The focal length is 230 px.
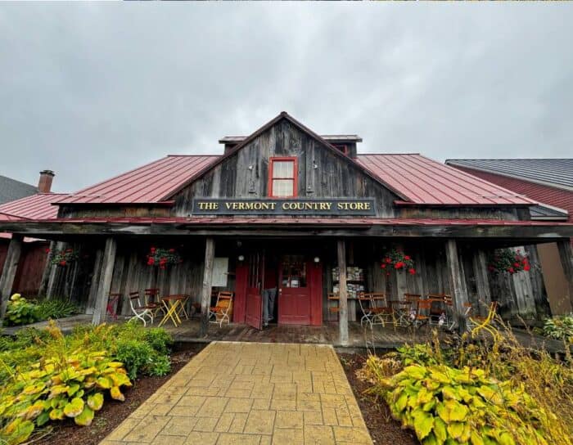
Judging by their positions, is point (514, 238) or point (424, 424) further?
point (514, 238)

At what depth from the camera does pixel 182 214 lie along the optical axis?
7.55 m

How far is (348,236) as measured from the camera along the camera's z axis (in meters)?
5.88

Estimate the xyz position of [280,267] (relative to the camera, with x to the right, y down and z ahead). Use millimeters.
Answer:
(-210, 1525, 7859)

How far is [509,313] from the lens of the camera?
782 centimetres

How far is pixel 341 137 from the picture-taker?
9781mm

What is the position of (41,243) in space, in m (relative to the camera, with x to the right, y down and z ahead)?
(-12.58, 1.07, 11.80)

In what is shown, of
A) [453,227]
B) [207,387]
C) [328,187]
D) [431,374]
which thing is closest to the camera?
[431,374]

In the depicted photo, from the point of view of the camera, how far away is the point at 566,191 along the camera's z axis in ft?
29.9

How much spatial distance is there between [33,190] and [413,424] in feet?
101

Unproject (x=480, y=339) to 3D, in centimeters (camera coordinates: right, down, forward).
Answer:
(472, 283, 558)

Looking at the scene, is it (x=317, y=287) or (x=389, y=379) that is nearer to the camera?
(x=389, y=379)

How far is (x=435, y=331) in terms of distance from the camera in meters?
3.46

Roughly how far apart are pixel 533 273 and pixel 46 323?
1598 centimetres

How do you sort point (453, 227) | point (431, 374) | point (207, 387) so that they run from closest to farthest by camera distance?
point (431, 374)
point (207, 387)
point (453, 227)

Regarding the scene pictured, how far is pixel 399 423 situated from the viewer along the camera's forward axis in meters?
2.91

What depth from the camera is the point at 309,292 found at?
300 inches

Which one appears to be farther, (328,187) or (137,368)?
(328,187)

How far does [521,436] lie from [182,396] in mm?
3941

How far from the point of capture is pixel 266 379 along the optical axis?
12.8 feet

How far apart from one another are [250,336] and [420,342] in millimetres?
4232

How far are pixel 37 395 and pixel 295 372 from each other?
11.8 ft

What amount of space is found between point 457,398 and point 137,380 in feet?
15.3
